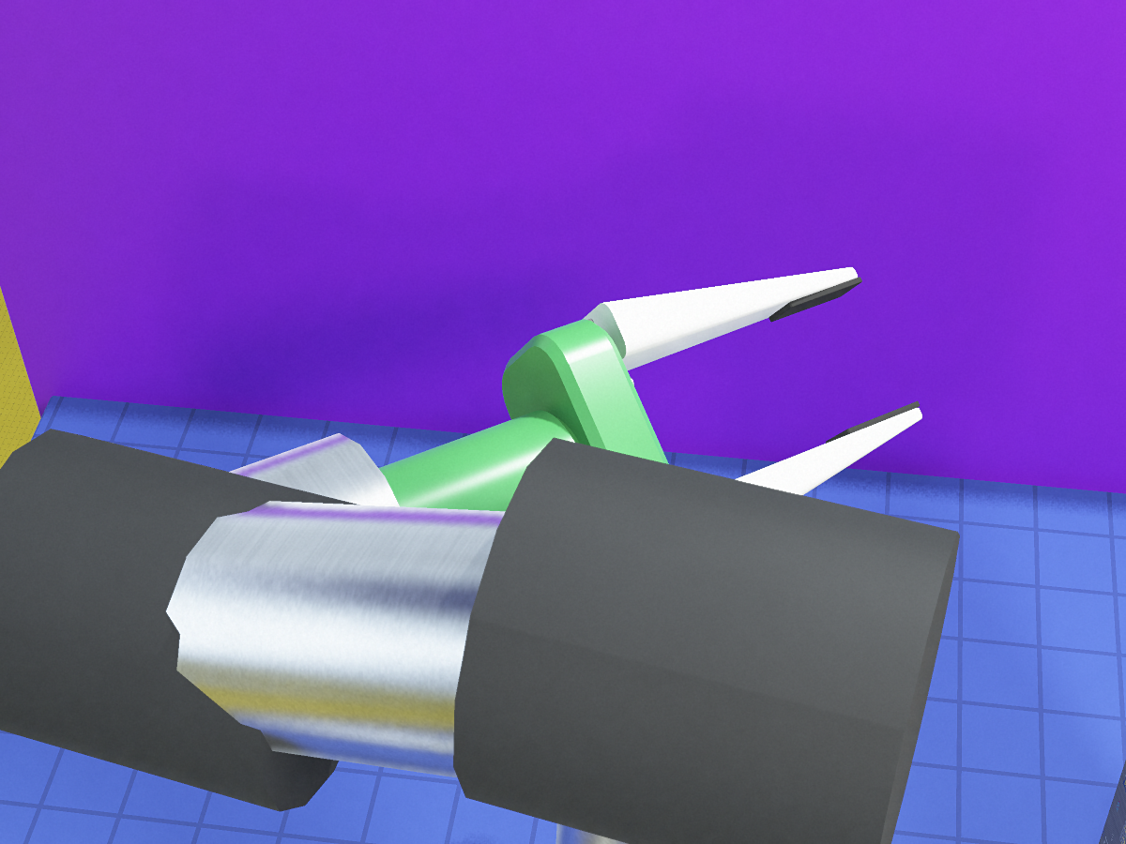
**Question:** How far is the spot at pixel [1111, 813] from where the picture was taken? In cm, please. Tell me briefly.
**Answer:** 83.5 cm.

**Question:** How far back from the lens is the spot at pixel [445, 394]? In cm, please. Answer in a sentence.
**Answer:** I'd say 110.4 cm.

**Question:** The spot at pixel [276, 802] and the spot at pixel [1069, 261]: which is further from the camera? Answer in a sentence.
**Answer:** I think the spot at pixel [1069, 261].

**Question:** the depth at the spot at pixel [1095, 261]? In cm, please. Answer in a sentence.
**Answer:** The camera is 96.7 cm from the spot at pixel [1095, 261].

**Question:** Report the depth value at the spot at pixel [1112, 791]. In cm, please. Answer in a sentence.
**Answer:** The spot at pixel [1112, 791] sits about 94.7 cm away.

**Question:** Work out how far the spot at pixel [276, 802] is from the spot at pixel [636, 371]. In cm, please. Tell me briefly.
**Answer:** Straight line: 51.4 cm.

